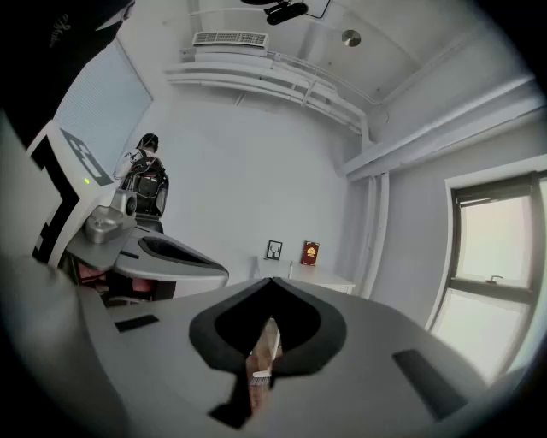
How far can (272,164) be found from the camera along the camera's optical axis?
147.7 centimetres

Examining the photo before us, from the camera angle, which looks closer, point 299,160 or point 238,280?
point 238,280

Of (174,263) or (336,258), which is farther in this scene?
(336,258)

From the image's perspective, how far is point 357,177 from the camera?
1.522m

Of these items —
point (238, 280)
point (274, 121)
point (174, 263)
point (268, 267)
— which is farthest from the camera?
point (274, 121)

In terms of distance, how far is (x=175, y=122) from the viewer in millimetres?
1279

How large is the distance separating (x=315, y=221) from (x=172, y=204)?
1.691 m

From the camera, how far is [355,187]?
1696 mm

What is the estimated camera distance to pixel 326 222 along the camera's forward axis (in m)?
1.563

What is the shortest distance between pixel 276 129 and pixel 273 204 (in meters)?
1.021

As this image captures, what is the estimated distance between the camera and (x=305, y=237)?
1496mm

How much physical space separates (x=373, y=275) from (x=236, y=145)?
2123 millimetres

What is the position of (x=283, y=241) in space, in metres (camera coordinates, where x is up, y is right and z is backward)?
(-0.280, 0.101, -1.444)

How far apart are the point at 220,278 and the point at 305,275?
42.61 inches

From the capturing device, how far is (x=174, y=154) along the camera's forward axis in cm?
126.8

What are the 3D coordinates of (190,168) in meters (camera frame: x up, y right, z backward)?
(0.555, -0.975, -1.299)

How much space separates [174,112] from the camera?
1277 millimetres

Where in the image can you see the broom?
(261,375)
